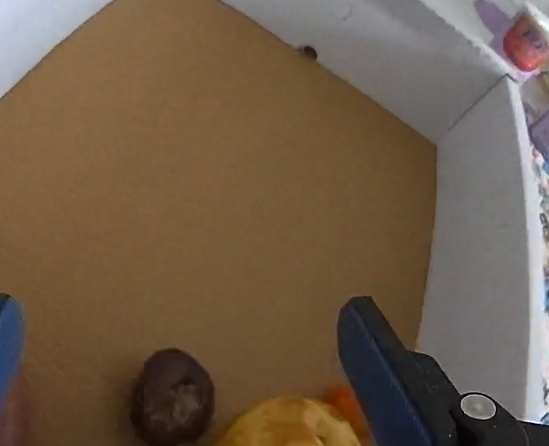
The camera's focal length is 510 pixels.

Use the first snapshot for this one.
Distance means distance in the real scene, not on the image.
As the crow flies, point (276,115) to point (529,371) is twenty-three centimetres.
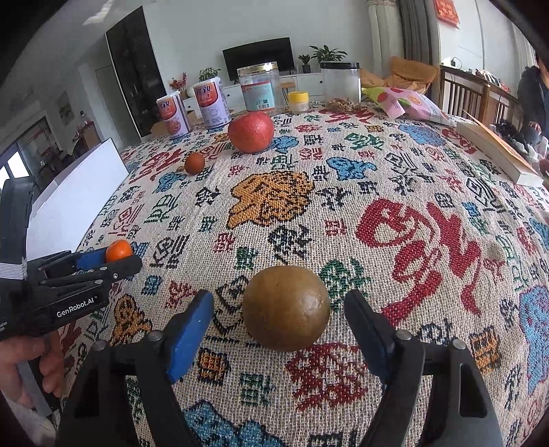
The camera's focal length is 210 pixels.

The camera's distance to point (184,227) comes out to twenty centimetres.
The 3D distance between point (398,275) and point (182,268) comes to seventeen centimetres.
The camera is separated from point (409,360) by five centimetres.
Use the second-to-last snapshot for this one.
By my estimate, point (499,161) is thirty-three centimetres from the camera.
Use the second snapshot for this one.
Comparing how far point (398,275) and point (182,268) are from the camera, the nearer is point (398,275).
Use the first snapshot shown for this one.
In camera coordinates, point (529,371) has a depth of twenty-one centimetres.
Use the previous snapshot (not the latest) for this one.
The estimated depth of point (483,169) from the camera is thirty-four centimetres.
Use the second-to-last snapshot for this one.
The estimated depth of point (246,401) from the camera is twenty-four centimetres.
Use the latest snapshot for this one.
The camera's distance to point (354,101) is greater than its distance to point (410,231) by twenty-one centimetres.
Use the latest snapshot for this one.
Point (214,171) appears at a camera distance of twenty-seven centimetres.
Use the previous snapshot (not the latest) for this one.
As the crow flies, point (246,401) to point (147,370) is six centimetres.
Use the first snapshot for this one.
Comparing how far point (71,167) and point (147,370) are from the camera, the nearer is point (147,370).
